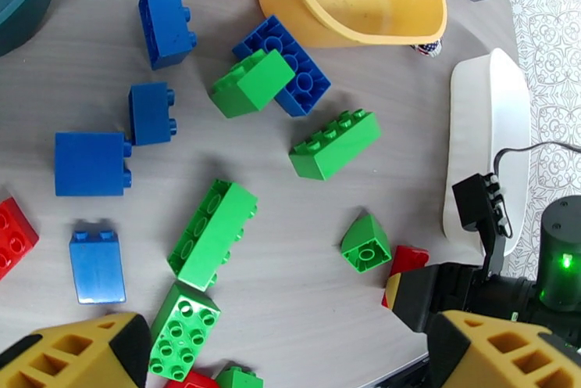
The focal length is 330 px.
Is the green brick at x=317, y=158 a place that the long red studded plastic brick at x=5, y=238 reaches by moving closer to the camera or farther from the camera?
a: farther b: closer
a
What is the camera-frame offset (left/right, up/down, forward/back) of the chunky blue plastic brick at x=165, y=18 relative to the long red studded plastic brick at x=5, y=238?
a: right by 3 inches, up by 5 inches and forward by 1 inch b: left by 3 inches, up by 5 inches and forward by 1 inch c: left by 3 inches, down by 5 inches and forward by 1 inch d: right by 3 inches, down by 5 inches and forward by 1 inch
a
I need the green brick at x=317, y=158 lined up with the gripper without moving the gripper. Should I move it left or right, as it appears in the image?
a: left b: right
a
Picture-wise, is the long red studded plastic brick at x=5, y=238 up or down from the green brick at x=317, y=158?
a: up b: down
b
